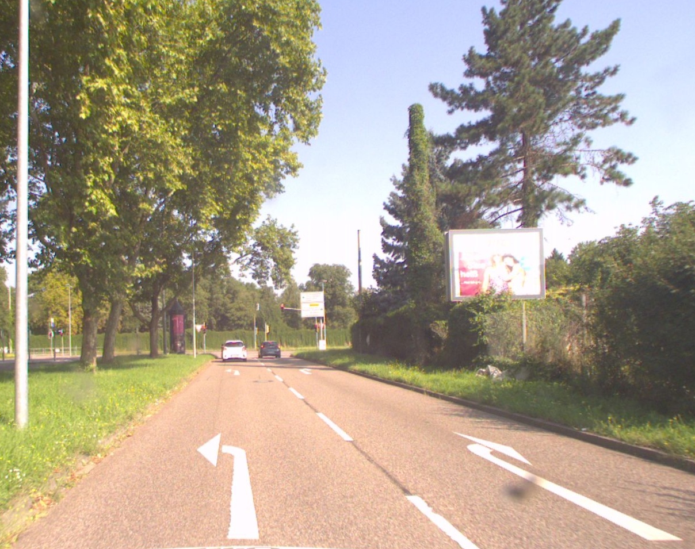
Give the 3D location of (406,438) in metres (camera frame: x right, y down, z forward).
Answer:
(0.82, 2.42, 8.49)

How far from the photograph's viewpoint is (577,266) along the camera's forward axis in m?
40.3

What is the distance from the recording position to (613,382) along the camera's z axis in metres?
12.5

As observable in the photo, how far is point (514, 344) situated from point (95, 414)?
47.8 ft

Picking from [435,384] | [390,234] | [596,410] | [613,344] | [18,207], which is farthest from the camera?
[390,234]

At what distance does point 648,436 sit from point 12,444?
780 cm

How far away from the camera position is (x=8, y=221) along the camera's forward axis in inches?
1215

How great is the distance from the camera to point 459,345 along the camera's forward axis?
21048 millimetres

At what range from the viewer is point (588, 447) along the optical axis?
808 centimetres

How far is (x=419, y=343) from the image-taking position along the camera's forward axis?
82.2 feet

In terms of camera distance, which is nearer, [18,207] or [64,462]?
[64,462]

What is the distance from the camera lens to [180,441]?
7622 millimetres

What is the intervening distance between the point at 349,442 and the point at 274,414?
3.25 meters

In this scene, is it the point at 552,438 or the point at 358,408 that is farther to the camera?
the point at 358,408

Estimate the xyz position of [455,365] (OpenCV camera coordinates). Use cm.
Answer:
(379, 341, 2191)

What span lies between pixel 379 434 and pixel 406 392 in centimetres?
694

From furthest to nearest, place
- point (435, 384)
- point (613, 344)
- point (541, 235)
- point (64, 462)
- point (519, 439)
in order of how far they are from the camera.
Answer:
point (541, 235) → point (435, 384) → point (613, 344) → point (519, 439) → point (64, 462)

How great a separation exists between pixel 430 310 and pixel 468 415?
14.2 metres

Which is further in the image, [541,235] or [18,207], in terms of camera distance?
[541,235]

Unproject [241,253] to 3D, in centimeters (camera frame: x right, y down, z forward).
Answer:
(-851, -162, 4355)

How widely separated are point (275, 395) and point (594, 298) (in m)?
7.51

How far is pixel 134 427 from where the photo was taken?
28.0ft

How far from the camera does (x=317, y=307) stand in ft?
176
